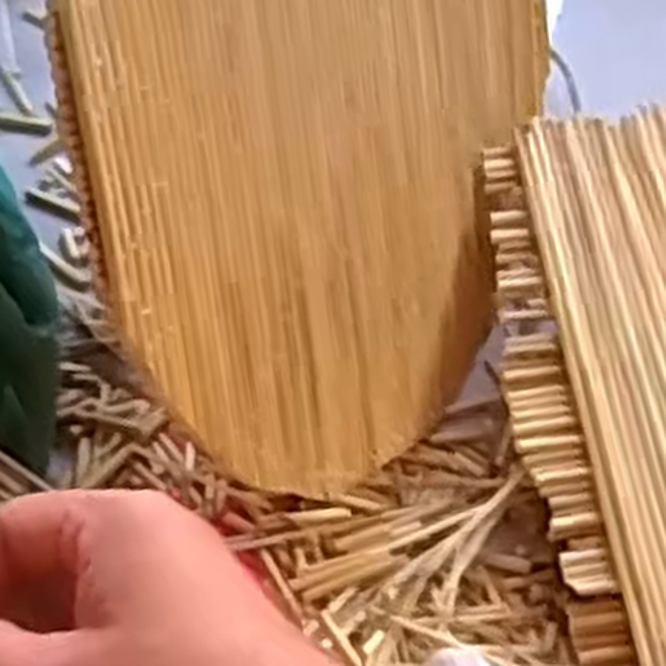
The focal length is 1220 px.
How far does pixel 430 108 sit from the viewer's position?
33.93 inches

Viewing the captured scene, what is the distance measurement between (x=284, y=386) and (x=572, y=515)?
24.8 cm

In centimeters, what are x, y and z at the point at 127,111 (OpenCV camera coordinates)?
(-9.9, -10.7, 57.5)

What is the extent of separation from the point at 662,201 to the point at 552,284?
0.115 meters

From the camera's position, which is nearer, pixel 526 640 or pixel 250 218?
pixel 250 218

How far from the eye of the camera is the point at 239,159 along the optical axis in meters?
0.672

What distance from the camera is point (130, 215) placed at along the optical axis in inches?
23.11

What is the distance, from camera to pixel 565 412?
890mm

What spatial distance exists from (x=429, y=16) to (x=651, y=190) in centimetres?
23.8

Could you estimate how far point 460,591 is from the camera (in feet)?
2.868

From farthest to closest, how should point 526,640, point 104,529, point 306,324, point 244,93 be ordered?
point 526,640 > point 306,324 > point 244,93 > point 104,529

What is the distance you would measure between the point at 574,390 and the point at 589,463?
0.174ft

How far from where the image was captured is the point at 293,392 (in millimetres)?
747

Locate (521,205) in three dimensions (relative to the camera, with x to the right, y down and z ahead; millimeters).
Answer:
(146, -100, 964)

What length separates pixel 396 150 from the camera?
2.728 ft

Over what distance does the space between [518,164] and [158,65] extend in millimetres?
413

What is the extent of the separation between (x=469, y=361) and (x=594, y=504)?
164mm

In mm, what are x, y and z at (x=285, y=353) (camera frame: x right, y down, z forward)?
(-29, 12, 734)

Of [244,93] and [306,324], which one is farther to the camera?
[306,324]

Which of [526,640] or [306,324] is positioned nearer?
[306,324]

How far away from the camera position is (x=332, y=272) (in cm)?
77.5

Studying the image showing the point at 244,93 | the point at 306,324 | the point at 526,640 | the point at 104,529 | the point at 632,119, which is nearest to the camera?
the point at 104,529

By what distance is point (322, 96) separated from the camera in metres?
0.746
